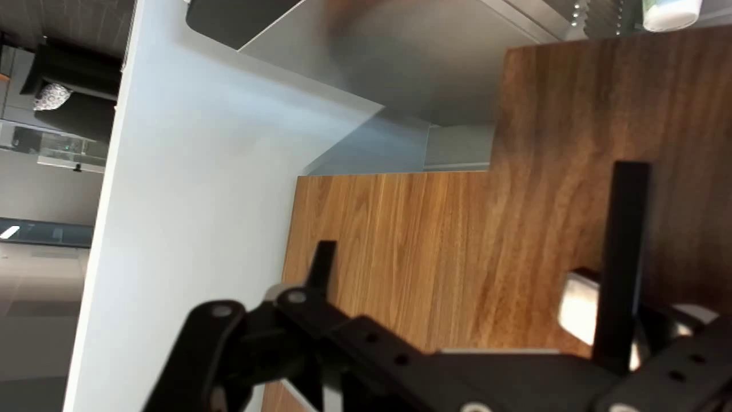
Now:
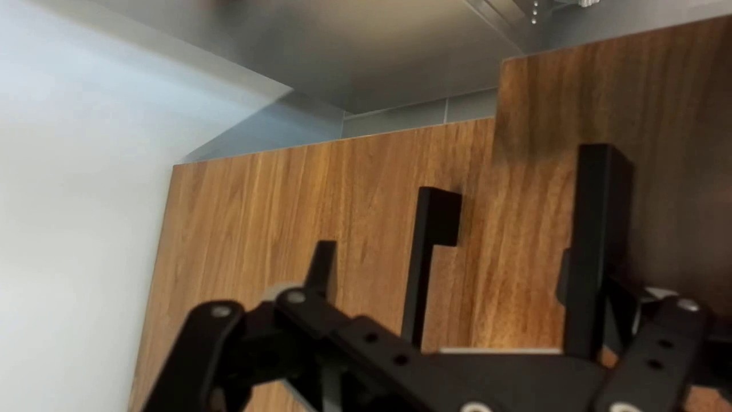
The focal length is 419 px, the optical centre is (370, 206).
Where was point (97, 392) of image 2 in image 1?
hidden
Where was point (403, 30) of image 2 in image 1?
[500, 70]
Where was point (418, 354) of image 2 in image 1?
on the gripper
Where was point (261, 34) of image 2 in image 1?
[377, 73]
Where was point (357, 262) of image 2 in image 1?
[474, 266]
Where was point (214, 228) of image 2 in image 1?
[342, 231]
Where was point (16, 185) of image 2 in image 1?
[192, 196]
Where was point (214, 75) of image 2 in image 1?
[326, 98]
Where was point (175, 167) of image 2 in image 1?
[299, 178]
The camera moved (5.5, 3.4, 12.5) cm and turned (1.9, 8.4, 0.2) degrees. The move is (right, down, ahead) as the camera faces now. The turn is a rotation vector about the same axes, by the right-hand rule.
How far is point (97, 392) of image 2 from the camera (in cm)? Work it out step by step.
Same point in image 1: hidden, so can't triangulate
Depth by eye ≈ 61.9 cm
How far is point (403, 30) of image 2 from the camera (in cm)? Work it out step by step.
Same point in image 1: (500, 70)
Lens distortion: small
With the camera's turn undone = (500, 70) rotated by (-1.9, -8.4, -0.2) degrees = (434, 89)
Parallax in y = 89 - 30 = 59 px
Pixels from centre = 89 - 206 = -117 px
Depth = (focal length * move down - pixels from centre * move ahead) / parallax = (419 * 3.4 - (-117) * 12.5) / 59 = (1424.6 - (-1462.5)) / 59 = 2887.1 / 59 = 48.9 cm
